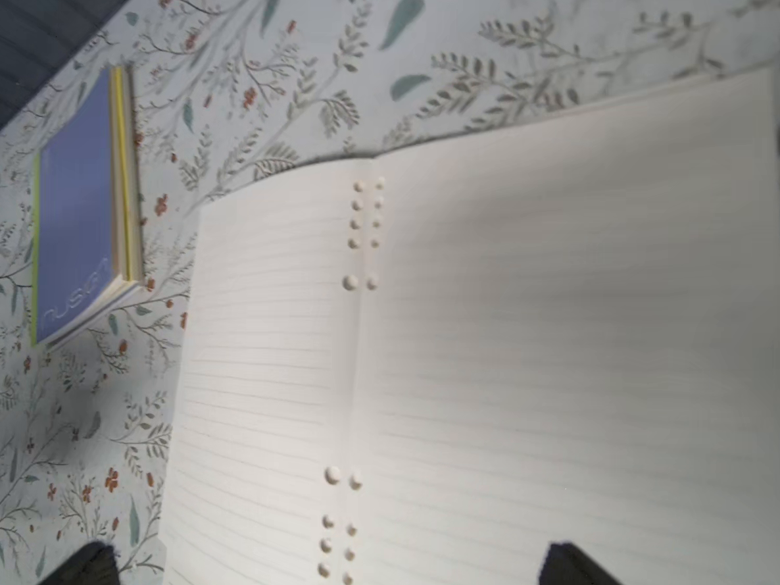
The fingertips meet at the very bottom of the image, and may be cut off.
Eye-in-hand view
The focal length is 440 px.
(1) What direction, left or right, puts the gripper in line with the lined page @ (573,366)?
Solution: right
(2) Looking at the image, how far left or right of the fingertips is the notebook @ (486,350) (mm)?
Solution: right by 61 mm
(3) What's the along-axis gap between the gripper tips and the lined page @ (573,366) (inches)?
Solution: approx. 3.0 in
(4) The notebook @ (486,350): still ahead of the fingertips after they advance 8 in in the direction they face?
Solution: nope
